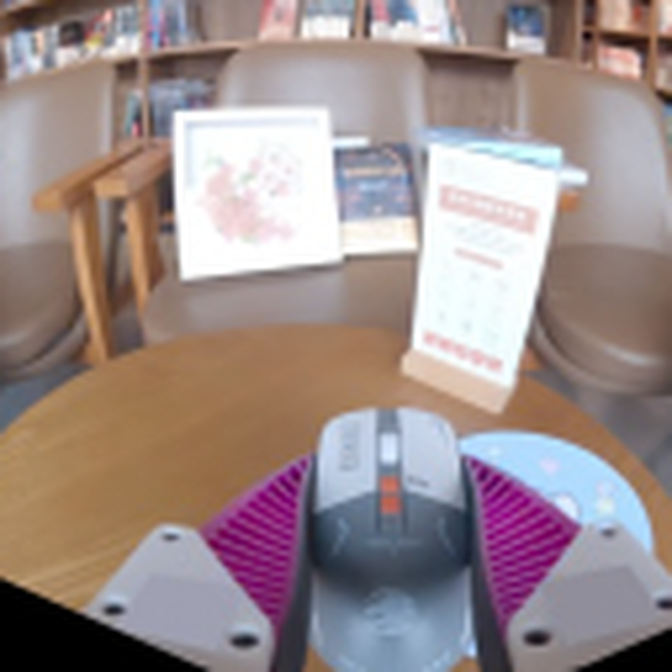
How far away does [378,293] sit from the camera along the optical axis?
735 millimetres

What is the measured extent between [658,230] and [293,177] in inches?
33.92

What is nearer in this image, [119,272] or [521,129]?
[521,129]

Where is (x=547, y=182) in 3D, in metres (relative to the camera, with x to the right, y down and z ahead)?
(0.143, -0.103, 0.280)

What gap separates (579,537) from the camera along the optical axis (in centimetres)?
9.2

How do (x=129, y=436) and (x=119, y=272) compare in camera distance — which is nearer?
(x=129, y=436)

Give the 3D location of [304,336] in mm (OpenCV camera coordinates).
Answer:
(-34, 0, 488)

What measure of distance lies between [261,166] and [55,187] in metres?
0.363

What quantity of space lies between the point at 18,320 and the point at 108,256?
0.843 ft

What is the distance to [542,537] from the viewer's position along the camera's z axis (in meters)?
0.099

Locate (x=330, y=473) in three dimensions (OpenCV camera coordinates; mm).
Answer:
(-2, 42, 137)

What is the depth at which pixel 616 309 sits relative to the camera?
692 millimetres

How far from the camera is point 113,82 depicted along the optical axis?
847 millimetres

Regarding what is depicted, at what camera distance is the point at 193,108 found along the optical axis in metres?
1.612

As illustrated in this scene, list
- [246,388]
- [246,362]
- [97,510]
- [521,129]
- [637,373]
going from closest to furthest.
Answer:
[97,510] → [246,388] → [246,362] → [637,373] → [521,129]

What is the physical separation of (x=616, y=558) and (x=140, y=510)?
0.320m

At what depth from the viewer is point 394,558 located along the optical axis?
0.376 feet

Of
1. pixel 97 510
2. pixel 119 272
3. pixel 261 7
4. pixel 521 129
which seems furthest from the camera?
pixel 261 7

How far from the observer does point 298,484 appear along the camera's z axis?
136 millimetres

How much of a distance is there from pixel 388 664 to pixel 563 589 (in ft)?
0.263

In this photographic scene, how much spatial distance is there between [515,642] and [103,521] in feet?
1.061

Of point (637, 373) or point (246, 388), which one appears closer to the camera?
point (246, 388)

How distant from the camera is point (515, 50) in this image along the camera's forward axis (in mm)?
1504
